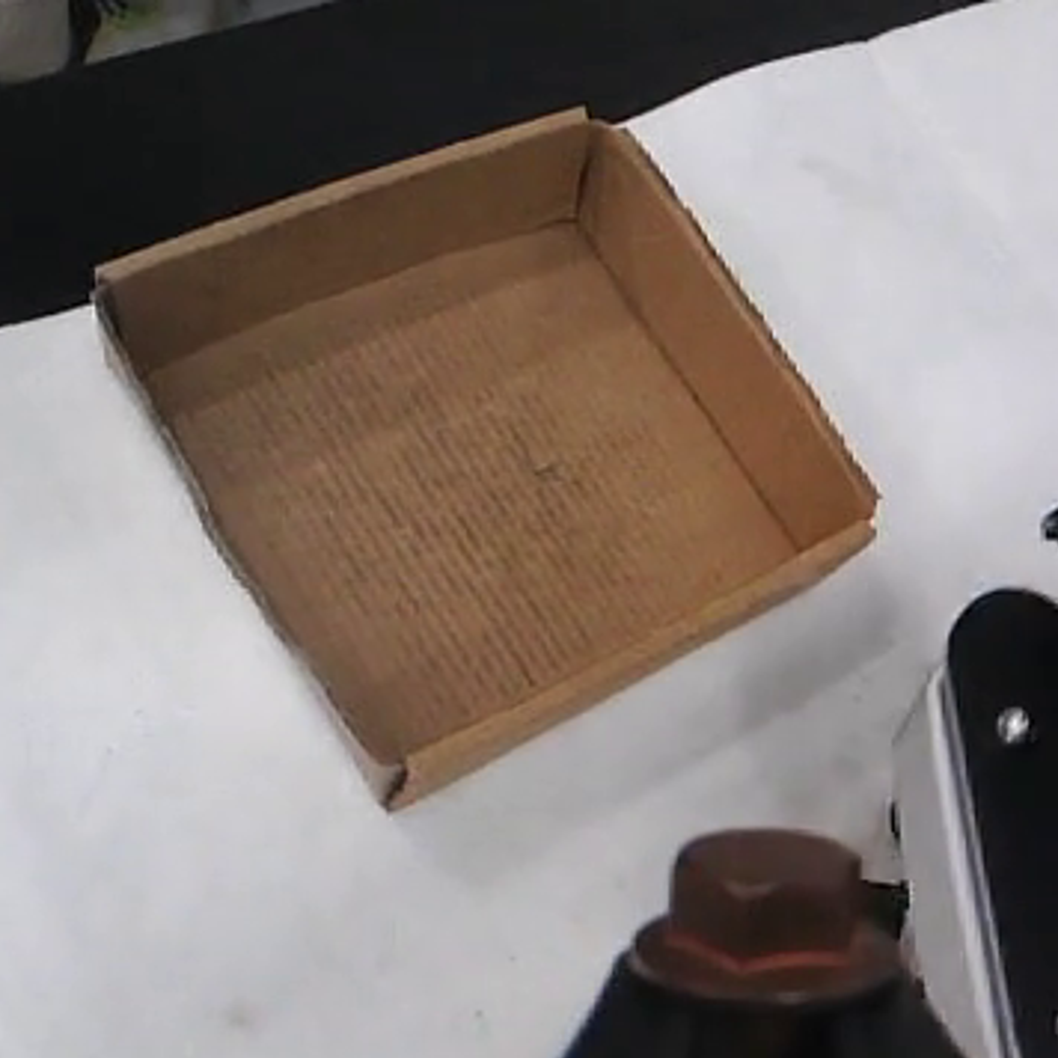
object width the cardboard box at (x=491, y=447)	16.5 centimetres
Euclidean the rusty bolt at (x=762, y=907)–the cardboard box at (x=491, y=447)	34.0 centimetres
